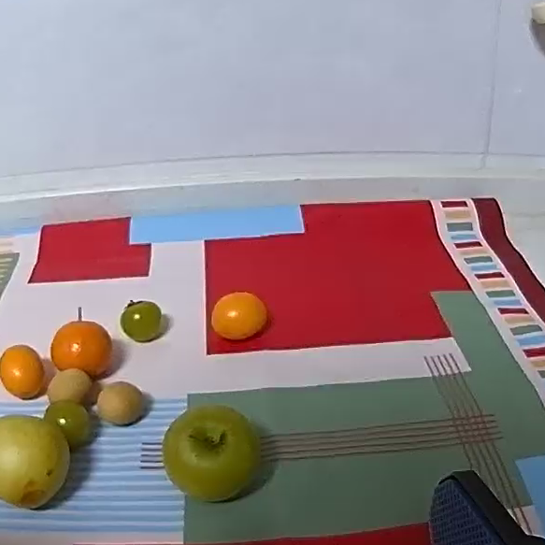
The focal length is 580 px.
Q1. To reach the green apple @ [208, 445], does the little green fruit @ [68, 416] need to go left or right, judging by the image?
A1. Right

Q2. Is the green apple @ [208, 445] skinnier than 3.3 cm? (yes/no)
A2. No

